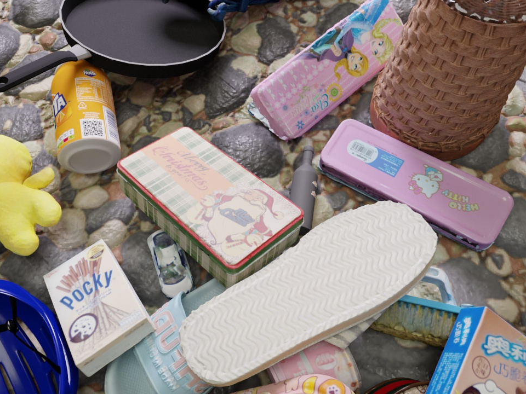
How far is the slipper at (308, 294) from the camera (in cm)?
48.6
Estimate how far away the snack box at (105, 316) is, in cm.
54.4
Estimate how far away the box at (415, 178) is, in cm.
58.9
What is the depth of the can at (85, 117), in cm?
65.6
